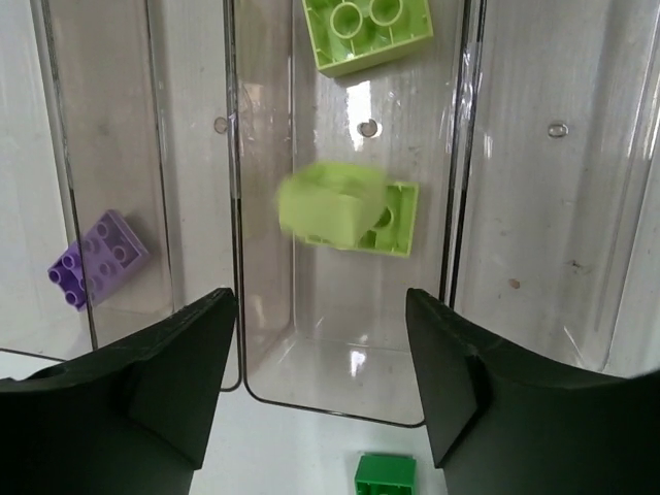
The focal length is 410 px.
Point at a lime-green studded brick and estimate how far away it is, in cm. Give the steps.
Pixel: (356, 35)
Opposite edges: (310, 38), (430, 38)
Size in pixels = 430 - 310 = 120 px
Real size ≈ 4.7 cm
Distance = focal length * real size / size in pixels = 410 * 4.7 / 120 = 16.1 cm
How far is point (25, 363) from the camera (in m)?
0.29
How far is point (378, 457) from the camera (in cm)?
22.8
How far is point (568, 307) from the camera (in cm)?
18.6
